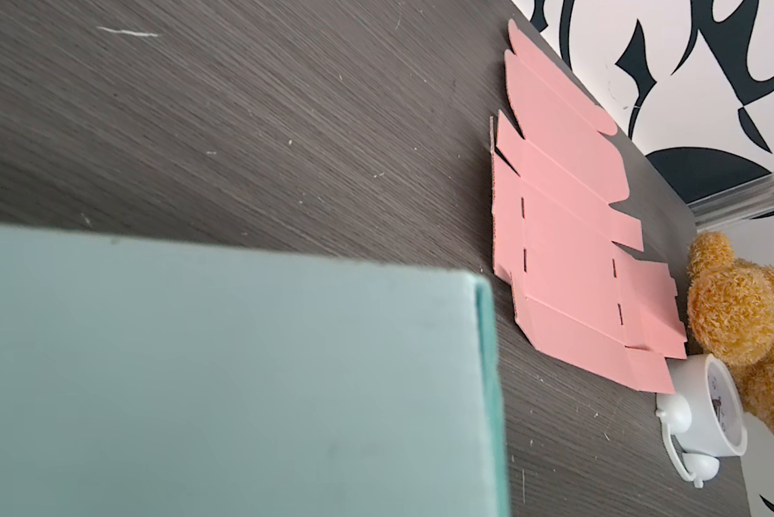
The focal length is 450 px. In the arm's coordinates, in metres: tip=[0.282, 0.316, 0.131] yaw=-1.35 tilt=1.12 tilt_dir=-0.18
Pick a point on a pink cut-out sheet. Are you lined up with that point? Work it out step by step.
Pink cut-out sheet: pixel (597, 311)
Spot straight below the gripper: (234, 465)
Gap right in the image: about 0.294 m
Gap up in the image: about 0.113 m
Image right, in the arm's axes = (cos(yaw), sin(yaw)) = (cos(-1.35), sin(-1.35)) = (0.219, -0.976)
Image up, in the arm's axes = (-sin(yaw), cos(yaw)) = (0.976, 0.219)
Move = gap right * image right + gap up * image up = 0.294 * (0.219, -0.976) + 0.113 * (0.976, 0.219) = (0.175, -0.262) m
Target = tip + move = (0.282, 0.316) + (0.175, -0.262) = (0.457, 0.054) m
Distance to move = sqrt(0.175^2 + (-0.262)^2) = 0.315 m
Lined up (within 0.02 m)? 0.315 >= 0.02, so no
